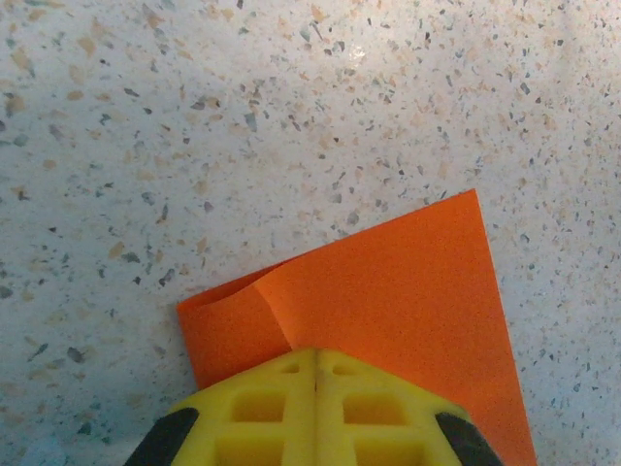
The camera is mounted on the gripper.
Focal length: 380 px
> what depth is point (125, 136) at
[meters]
about 0.077 meters
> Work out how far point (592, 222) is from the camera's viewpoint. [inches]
about 5.8 inches
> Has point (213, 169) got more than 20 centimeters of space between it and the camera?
nope
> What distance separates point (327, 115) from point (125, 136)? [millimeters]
about 48 millimeters
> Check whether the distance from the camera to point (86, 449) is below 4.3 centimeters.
nope
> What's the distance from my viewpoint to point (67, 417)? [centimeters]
about 7.3 centimeters
